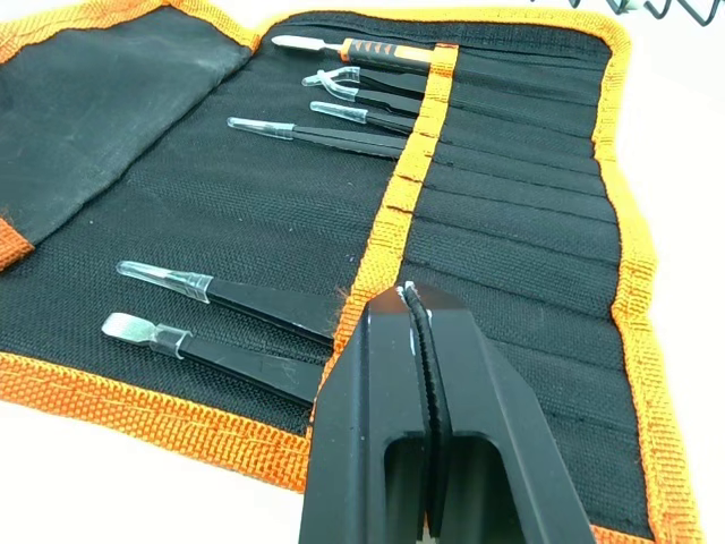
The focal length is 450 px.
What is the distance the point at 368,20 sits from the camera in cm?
21.4

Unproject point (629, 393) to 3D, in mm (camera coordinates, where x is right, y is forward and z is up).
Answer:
(61, 99, -28)

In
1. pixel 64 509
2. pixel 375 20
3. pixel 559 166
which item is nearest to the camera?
pixel 64 509

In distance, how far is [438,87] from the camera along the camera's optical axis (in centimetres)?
18.7

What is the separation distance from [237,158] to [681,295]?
0.141 metres

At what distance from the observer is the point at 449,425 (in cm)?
5.8

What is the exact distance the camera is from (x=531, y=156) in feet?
0.526

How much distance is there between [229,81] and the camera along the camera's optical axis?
190 millimetres

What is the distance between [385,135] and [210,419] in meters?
0.121

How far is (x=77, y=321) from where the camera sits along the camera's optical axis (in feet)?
0.360

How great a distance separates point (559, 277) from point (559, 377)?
0.099 feet

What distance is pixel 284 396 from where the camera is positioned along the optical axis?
9.8 cm

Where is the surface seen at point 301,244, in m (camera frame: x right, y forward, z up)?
(-0.017, 0.129, 0.007)

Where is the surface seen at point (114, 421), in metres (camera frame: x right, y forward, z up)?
(-0.053, 0.095, -0.033)

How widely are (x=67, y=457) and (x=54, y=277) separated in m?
0.050

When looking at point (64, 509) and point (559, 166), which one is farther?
point (559, 166)

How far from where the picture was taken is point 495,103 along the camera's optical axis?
18.2 cm

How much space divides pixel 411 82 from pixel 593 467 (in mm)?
160

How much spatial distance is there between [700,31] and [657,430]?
25.4 centimetres

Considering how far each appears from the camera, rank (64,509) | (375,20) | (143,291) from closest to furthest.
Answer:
(64,509)
(143,291)
(375,20)

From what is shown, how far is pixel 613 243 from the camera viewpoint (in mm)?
126

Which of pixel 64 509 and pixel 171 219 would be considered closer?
pixel 64 509

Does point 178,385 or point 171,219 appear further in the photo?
point 171,219
